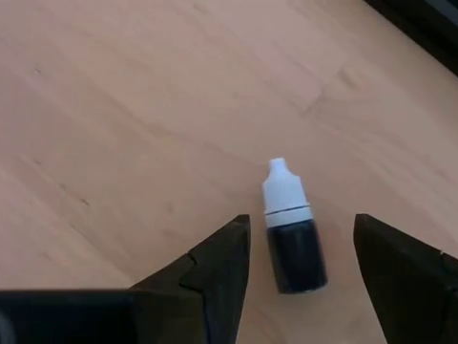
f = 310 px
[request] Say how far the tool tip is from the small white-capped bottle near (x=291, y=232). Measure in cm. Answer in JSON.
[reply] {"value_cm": 0.6}
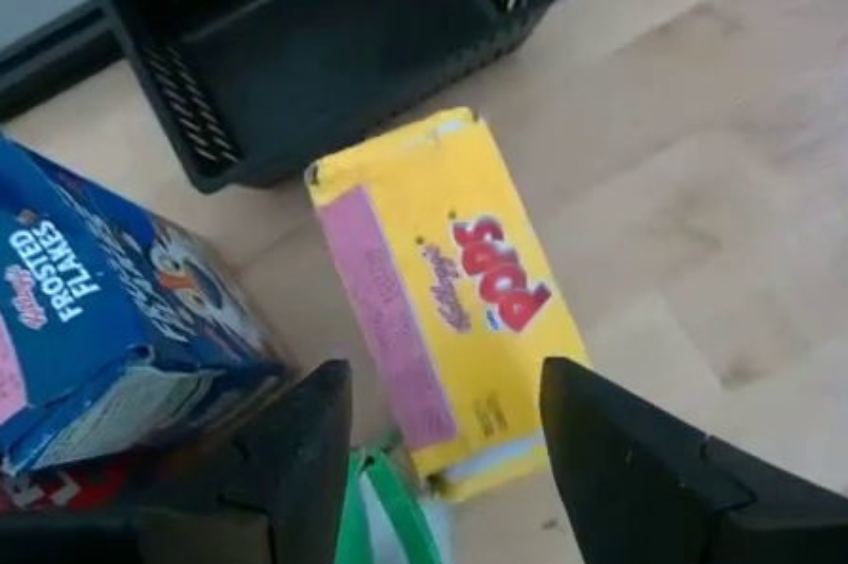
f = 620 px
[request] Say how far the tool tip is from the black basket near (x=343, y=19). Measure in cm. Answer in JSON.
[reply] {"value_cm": 20.8}
